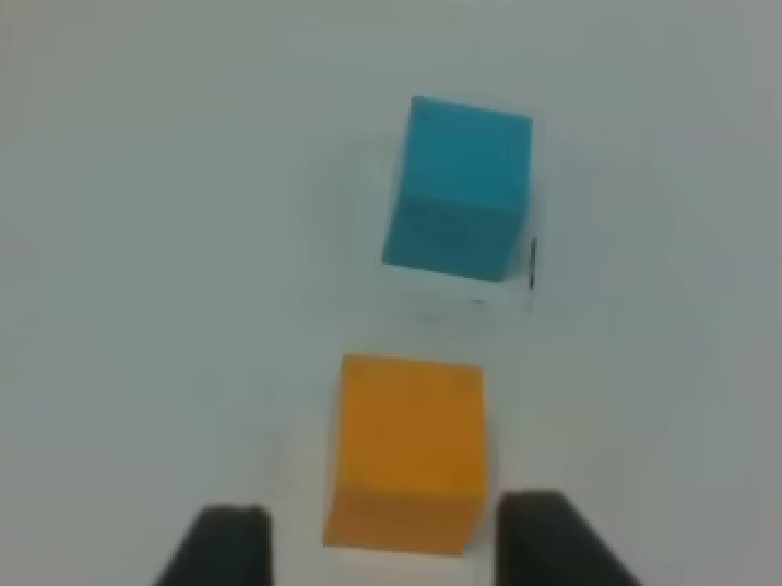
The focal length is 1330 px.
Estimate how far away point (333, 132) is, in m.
0.475
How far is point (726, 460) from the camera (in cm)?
40.9
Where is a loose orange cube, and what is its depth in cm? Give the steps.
Pixel: (409, 455)
Opposite edges: (402, 550), (421, 361)
Size in the image = sqrt((421 - 402)^2 + (550 - 361)^2) = 190 px
Real size: about 5.3 cm
Distance from the camera = focal length * real size / size in the image = 1330 * 5.3 / 190 = 37.1 cm
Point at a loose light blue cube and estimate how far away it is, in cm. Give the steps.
Pixel: (459, 189)
Opposite edges: (449, 275), (479, 107)
Size in the image = sqrt((479 - 449)^2 + (275 - 107)^2) = 171 px
Real size: about 5.6 cm
Distance from the camera = focal length * real size / size in the image = 1330 * 5.6 / 171 = 43.6 cm
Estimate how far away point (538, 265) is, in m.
0.448
